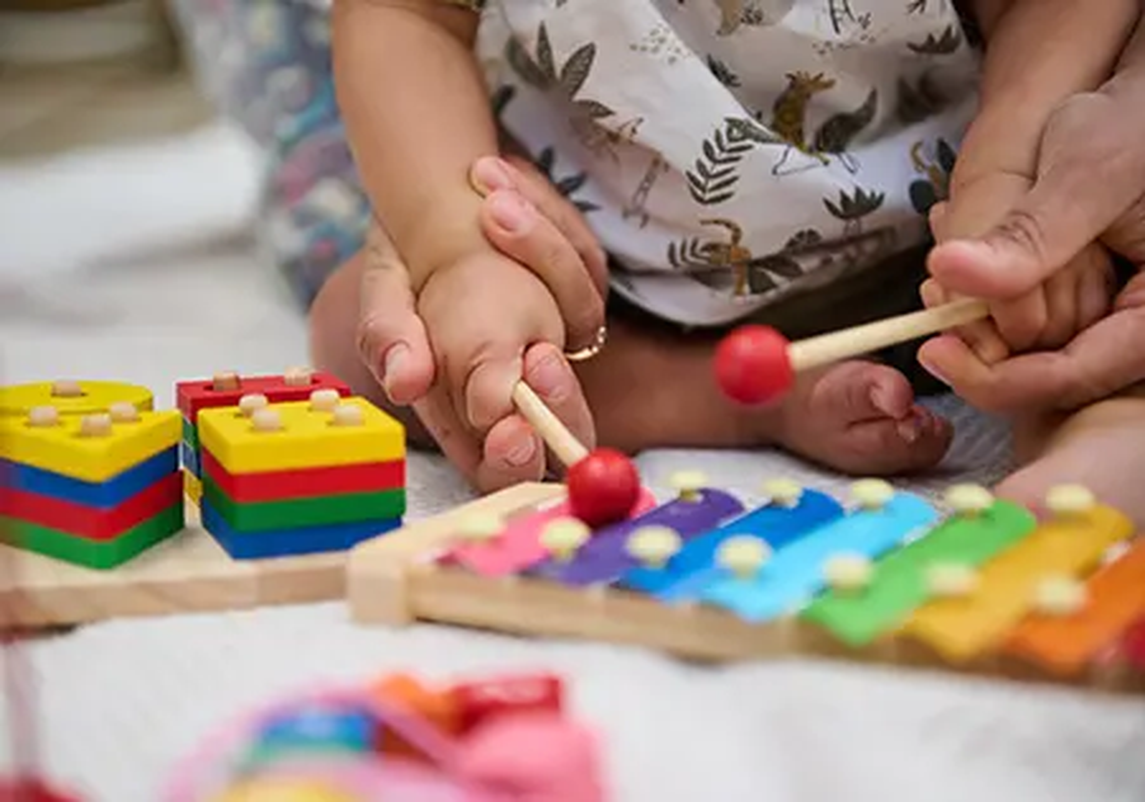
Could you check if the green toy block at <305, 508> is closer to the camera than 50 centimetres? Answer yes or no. No
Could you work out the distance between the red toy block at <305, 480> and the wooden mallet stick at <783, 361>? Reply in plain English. Estimated: 15.2 centimetres.
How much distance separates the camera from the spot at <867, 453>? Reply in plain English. It's 96.5 centimetres away.
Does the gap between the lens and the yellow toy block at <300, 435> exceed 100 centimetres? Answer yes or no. No
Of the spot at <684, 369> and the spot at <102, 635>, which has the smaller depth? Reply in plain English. The spot at <102, 635> is closest.
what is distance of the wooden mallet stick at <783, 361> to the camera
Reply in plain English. Maybe 77.3 centimetres.
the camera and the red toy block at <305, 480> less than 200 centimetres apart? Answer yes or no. Yes
